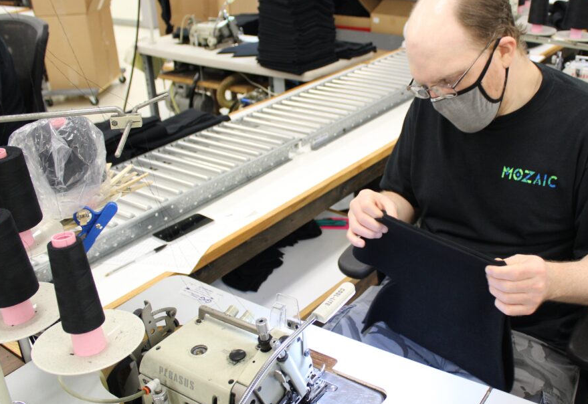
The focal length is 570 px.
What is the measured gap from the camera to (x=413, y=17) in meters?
1.18

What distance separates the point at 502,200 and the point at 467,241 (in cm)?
14

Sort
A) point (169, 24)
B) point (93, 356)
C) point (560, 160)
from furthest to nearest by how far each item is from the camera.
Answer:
point (169, 24)
point (560, 160)
point (93, 356)

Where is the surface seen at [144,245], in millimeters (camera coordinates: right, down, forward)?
(-390, 114, 1484)

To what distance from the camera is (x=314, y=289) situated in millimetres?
1707

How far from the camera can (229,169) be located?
1735mm

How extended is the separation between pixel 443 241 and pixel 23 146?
97cm

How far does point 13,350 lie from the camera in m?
1.13

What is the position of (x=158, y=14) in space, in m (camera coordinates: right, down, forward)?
(-0.91, -1.27, 3.86)

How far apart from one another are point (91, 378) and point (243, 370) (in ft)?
1.09

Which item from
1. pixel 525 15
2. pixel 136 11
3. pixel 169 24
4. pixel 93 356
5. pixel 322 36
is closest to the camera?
pixel 93 356

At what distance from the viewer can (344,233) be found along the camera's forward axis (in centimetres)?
206

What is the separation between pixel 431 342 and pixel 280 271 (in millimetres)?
685

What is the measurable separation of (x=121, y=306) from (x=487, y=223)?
853 mm

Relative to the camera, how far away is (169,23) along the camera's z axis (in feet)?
11.9

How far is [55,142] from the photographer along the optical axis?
134 cm

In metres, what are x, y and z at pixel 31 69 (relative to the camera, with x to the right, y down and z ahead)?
(-0.94, -0.48, 2.06)

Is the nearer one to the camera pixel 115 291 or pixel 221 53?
pixel 115 291

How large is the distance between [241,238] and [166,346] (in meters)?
0.61

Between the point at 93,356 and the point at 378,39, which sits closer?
the point at 93,356

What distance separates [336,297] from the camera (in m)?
0.95

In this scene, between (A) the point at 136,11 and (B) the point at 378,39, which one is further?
(B) the point at 378,39

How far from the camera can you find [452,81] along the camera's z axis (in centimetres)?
115
